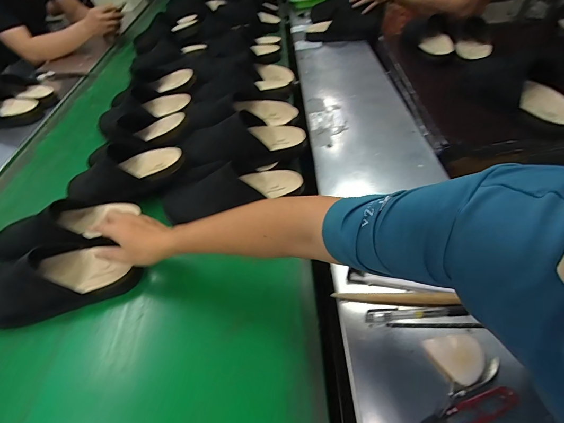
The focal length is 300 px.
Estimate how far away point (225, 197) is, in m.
0.535
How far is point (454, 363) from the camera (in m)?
0.369
